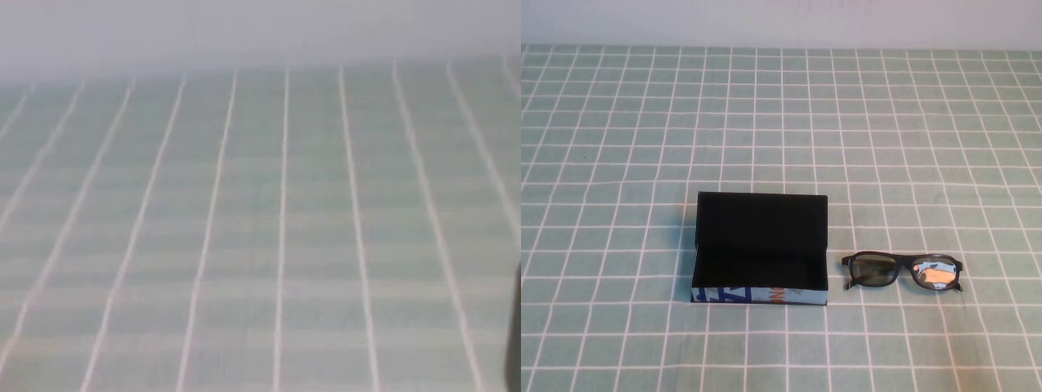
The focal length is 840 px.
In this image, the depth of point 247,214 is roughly 570 mm.
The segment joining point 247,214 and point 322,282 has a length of 97 mm.
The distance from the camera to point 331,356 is 435 mm.
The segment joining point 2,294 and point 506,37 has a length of 508 mm.
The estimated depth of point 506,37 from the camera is 777 mm.
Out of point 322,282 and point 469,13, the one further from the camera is point 469,13.
